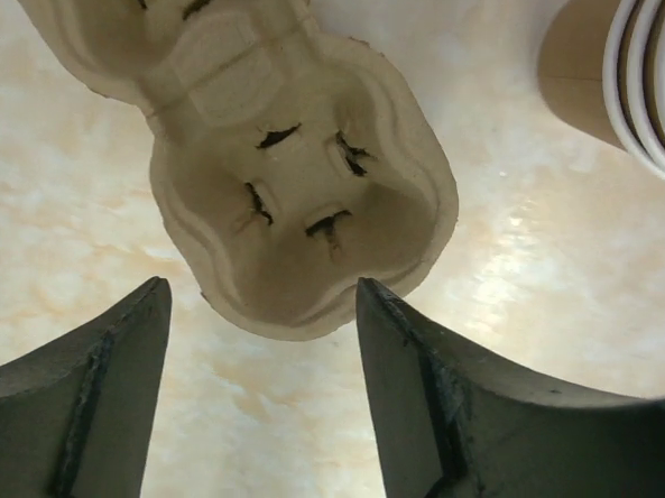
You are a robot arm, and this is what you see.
Centering the tool tip on the cup carrier seen at (x=305, y=184) calls for a sideways translation of 20 mm to the right.
The approach depth from the fingertips to the cup carrier seen at (x=305, y=184) is about 78 mm.
